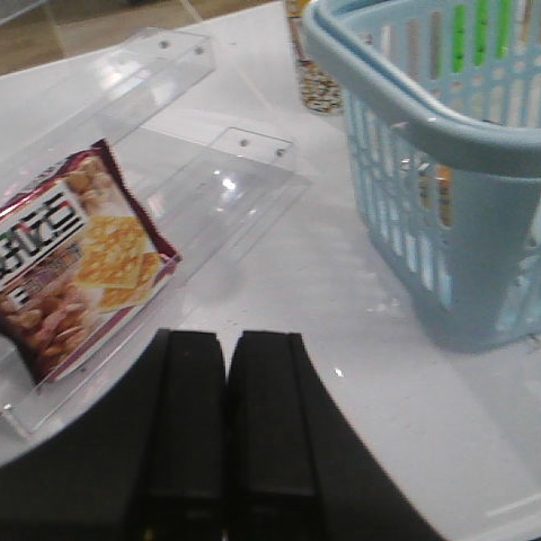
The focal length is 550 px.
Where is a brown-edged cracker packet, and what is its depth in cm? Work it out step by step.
Location: (62, 264)
Edge pixels: (15, 196), (113, 333)
Span in pixels = sqrt((113 - 15)^2 + (333 - 196)^2) = 168 px
True span: about 12.2 cm
Distance = focal length * true span / span in pixels = 550 * 12.2 / 168 = 39.9 cm
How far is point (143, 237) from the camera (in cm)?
42.8
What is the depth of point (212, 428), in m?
0.085
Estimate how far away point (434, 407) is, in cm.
34.8
